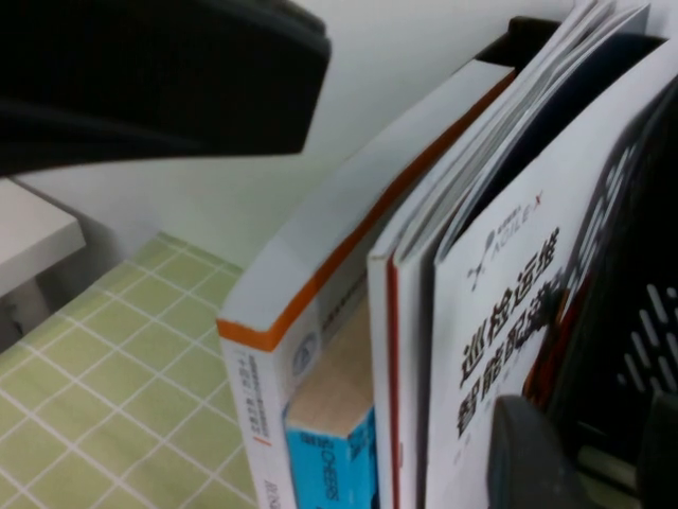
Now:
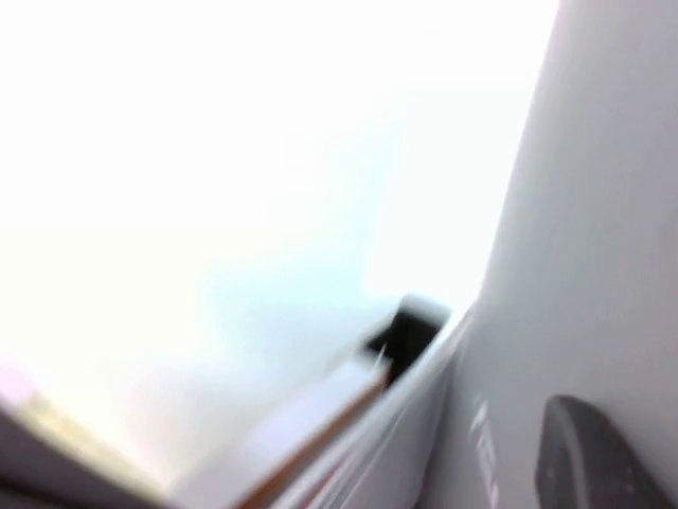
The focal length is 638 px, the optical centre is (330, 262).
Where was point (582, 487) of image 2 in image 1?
on the gripper
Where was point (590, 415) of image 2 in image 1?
on the gripper
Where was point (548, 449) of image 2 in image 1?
on the gripper
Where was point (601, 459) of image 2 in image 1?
on the gripper
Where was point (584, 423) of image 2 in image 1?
on the gripper
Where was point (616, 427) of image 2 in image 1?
on the gripper
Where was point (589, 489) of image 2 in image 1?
on the gripper
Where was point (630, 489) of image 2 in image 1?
on the gripper
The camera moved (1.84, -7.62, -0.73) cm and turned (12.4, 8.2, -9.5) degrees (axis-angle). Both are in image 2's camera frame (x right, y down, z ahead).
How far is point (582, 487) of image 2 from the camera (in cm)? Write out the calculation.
Match in image 1: it moves with the camera, so can't triangulate
Estimated depth ≈ 8.2 cm
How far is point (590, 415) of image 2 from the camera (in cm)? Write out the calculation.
Match in image 1: it moves with the camera, so can't triangulate
Estimated depth ≈ 10.2 cm
